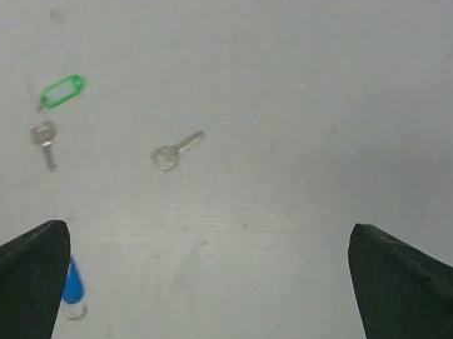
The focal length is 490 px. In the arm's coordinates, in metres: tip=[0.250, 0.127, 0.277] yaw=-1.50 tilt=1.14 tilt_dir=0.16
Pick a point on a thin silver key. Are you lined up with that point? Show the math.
Thin silver key: pixel (43, 133)
Going straight down, the gripper lands at: (278, 280)
Gap right in the picture: about -0.229 m
Gap up in the picture: about 0.145 m
Picture right, in the arm's axes = (cos(yaw), sin(yaw)) = (cos(-1.50), sin(-1.50)) = (0.071, -0.997)
Picture up, in the arm's axes = (-sin(yaw), cos(yaw)) = (0.997, 0.071)
Move = gap right * picture right + gap up * picture up = -0.229 * (0.071, -0.997) + 0.145 * (0.997, 0.071) = (0.128, 0.239) m
Target = tip + move = (0.250, 0.127) + (0.128, 0.239) = (0.378, 0.366) m
Length of the move = sqrt(0.128^2 + 0.239^2) = 0.271 m
Lined up (within 0.02 m)? 0.271 >= 0.02, so no
